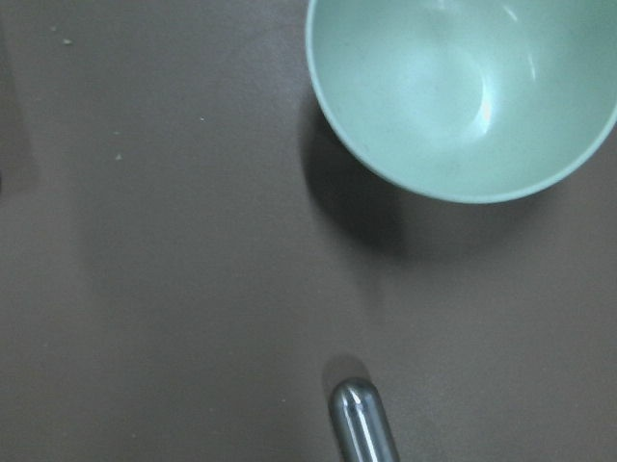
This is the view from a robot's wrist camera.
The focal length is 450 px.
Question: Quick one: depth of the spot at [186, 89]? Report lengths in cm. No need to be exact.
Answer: 23

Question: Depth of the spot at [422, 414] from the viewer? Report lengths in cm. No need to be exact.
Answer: 23

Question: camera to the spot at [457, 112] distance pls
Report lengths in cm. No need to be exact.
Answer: 23

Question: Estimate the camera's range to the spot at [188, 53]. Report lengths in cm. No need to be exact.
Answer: 23

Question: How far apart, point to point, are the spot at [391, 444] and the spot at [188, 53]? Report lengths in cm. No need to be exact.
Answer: 22

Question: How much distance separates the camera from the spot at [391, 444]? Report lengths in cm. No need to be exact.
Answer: 21

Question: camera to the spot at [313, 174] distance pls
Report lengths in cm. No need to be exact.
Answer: 23

